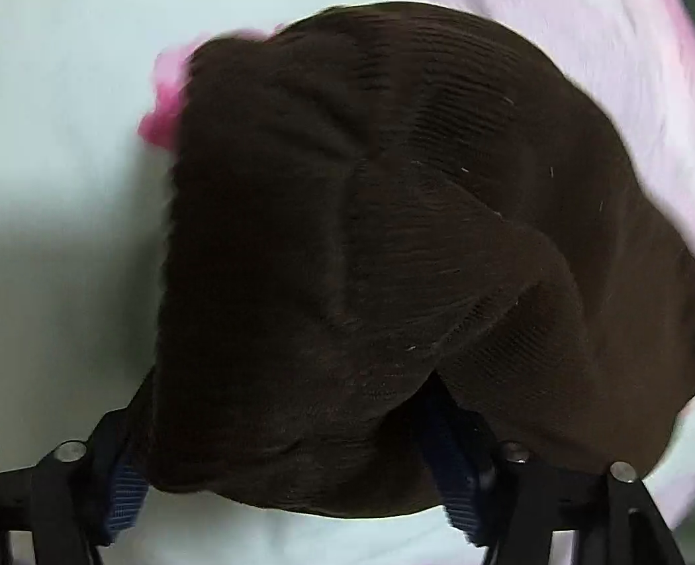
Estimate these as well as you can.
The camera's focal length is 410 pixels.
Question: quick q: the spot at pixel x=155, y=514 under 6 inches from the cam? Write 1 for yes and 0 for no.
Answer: 1

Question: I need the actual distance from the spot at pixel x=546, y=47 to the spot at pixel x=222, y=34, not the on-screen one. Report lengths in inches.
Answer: 7.5 inches

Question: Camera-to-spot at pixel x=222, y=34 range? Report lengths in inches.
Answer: 4.4 inches

